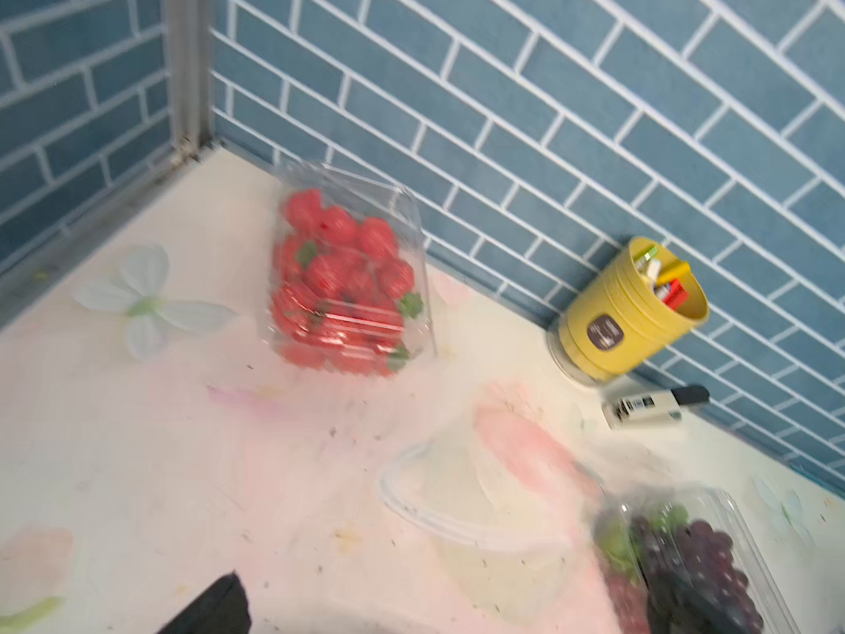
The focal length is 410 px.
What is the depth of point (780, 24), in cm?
32.8
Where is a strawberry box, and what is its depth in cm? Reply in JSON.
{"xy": [343, 317], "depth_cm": 35.5}
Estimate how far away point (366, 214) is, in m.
0.46
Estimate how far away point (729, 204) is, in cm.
43.6
